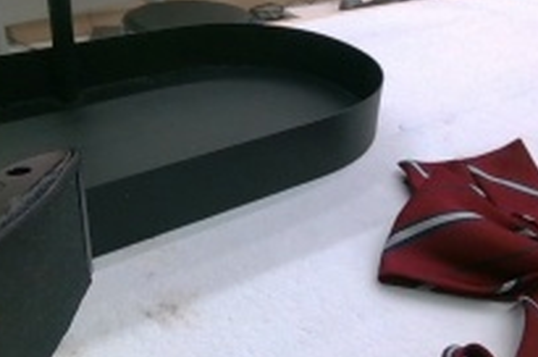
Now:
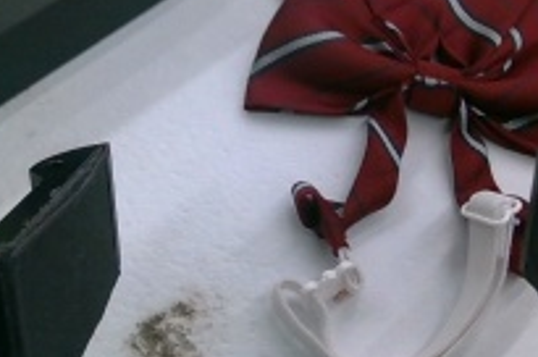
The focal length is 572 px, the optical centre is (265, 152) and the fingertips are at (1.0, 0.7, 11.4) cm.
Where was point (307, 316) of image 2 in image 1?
out of view
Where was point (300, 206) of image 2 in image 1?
out of view
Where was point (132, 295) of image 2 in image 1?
out of view
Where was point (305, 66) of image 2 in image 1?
[445, 243]
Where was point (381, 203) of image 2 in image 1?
out of view
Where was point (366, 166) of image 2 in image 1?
[529, 342]
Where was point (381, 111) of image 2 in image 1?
[534, 294]
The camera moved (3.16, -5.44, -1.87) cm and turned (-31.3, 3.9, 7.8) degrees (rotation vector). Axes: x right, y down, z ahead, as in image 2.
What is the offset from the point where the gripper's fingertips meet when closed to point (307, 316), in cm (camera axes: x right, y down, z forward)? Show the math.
Same point in image 1: out of view, so can't triangulate
Depth by eye ≈ 17.3 cm
Right of the camera = (x - centre x) * depth / focal length = (307 - 265) * 17.3 / 572 = 1.3 cm
Down from the camera = (y - centre y) * depth / focal length = (316 - 152) * 17.3 / 572 = 5.0 cm
Offset = (right, down, depth) - fingertips = (1.3, 5.0, 17.3) - (1.0, 0.7, 11.4) = (0.3, 4.3, 5.9) cm
Would the fingertips close on that exact spot? no
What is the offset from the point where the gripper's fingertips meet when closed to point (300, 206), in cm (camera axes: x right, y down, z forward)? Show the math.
Same point in image 1: out of view, so can't triangulate
Depth by eye ≈ 18.3 cm
Right of the camera = (x - centre x) * depth / focal length = (300 - 265) * 18.3 / 572 = 1.1 cm
Down from the camera = (y - centre y) * depth / focal length = (206 - 152) * 18.3 / 572 = 1.7 cm
Offset = (right, down, depth) - fingertips = (1.1, 1.7, 18.3) - (1.0, 0.7, 11.4) = (0.1, 1.0, 6.9) cm
Would the fingertips close on that exact spot? no
